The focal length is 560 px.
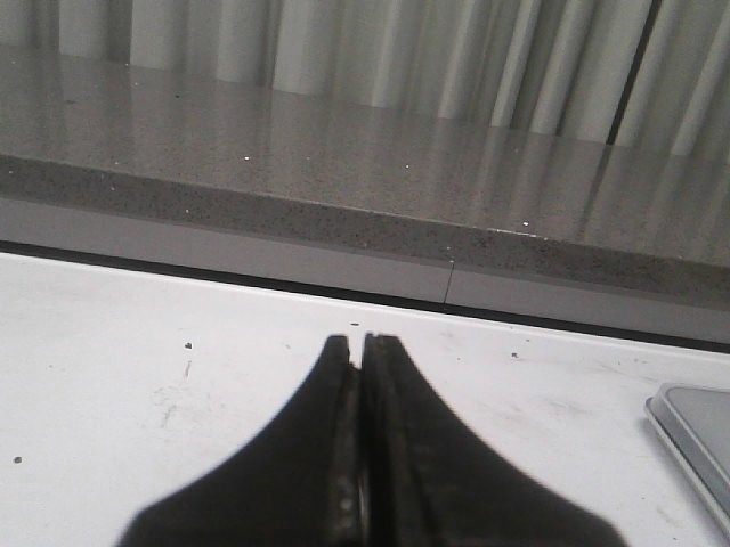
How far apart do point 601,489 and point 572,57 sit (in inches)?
35.96

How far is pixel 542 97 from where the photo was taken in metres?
1.106

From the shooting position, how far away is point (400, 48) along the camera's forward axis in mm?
1086

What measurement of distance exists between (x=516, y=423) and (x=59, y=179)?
442 mm

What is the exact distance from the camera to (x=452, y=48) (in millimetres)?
1064

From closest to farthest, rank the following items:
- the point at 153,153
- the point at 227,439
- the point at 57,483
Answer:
the point at 57,483, the point at 227,439, the point at 153,153

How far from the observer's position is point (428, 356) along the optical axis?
48.3 centimetres

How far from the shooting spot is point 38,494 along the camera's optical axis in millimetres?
297

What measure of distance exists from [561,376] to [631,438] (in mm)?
77

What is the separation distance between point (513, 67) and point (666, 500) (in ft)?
2.876

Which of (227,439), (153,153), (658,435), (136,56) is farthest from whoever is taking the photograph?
(136,56)

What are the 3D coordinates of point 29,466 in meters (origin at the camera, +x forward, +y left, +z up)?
(0.313, 0.187, -0.121)

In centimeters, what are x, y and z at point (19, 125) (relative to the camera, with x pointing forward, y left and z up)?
(58.9, 36.2, 12.8)

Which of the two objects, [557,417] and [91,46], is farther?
[91,46]

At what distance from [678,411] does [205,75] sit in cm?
101.2

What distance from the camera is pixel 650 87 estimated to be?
109.1 centimetres

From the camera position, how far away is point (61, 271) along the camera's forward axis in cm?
51.6

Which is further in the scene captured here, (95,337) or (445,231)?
(445,231)

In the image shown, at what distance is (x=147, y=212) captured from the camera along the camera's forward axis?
521 millimetres

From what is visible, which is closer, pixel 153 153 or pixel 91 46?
pixel 153 153

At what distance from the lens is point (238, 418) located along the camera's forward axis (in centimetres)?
37.5

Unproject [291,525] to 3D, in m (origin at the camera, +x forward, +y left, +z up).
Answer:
(0.057, 0.008, -0.028)

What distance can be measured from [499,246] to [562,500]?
1.563ft
